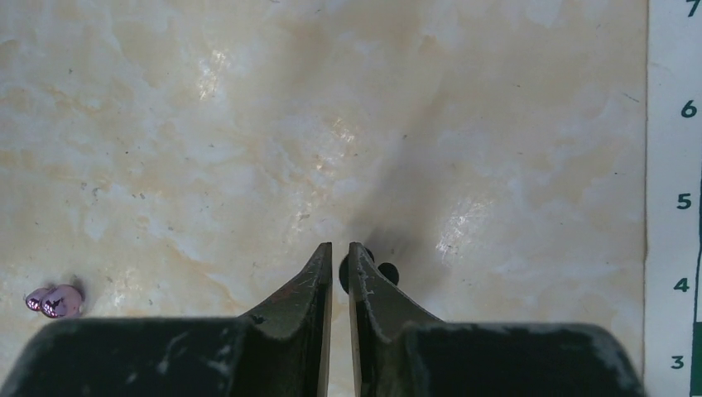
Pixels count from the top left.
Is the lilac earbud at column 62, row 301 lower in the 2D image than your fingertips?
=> yes
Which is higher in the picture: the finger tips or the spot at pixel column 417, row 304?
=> the finger tips
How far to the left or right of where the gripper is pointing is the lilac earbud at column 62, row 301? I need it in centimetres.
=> left 15.5 centimetres
